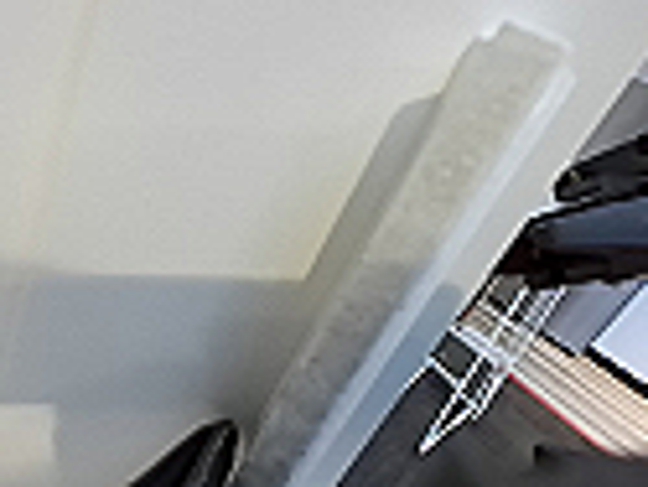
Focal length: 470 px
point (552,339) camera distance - 347.6 cm.
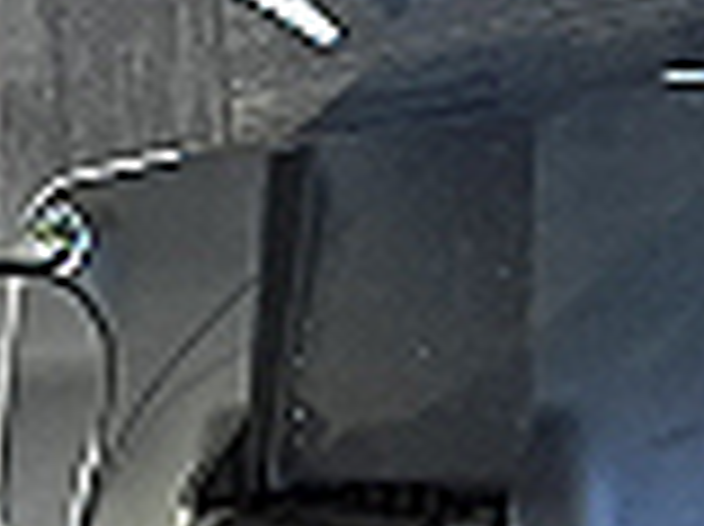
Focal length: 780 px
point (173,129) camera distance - 93.9 cm.
